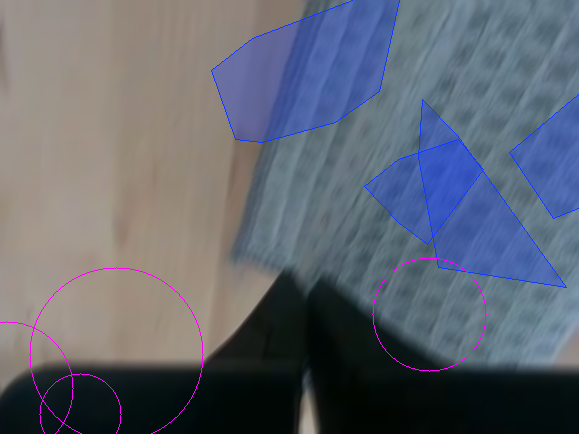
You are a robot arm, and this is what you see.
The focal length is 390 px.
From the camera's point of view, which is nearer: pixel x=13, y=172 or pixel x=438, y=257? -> Pixel x=438, y=257
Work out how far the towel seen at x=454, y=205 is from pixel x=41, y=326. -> 0.192 m
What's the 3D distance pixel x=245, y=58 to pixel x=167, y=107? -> 0.031 m
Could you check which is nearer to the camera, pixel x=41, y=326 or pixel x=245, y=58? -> Pixel x=245, y=58
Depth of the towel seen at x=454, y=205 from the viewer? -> 0.110 m
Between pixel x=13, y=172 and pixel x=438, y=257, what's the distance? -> 0.162 m
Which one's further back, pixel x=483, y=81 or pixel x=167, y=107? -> Pixel x=167, y=107
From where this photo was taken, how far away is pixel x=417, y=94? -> 0.103 m
